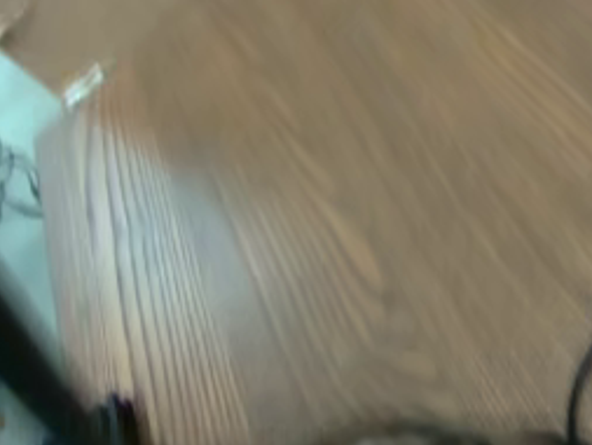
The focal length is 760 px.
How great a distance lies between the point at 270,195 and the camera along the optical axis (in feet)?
1.879

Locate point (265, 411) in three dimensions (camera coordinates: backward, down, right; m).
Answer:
(-0.474, 0.118, -0.018)

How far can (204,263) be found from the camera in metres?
0.576

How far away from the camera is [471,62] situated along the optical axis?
1.722 feet

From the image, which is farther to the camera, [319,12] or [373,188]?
[319,12]

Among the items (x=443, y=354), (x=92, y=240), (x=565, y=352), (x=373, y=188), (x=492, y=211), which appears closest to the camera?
(x=565, y=352)

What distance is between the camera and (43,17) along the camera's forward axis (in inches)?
30.51

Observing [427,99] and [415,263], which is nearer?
[415,263]

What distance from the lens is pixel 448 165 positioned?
1.610ft

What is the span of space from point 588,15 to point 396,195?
16.9cm

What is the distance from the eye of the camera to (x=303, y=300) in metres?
0.502

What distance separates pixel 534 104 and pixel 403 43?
13.5cm

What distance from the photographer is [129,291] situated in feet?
2.010

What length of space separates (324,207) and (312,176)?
33 millimetres

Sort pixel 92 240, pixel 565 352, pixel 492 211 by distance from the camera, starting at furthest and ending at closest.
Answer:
1. pixel 92 240
2. pixel 492 211
3. pixel 565 352

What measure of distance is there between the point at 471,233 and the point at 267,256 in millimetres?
155

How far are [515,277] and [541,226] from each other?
3.4 centimetres

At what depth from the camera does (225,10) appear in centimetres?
75.1

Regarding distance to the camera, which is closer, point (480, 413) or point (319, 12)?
point (480, 413)

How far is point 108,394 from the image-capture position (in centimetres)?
53.8

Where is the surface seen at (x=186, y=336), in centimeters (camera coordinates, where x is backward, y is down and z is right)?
(-54.9, 8.2, -7.9)

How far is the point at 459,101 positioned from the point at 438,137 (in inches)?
1.17

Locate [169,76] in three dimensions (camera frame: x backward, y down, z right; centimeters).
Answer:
(-74.5, -14.2, -12.2)
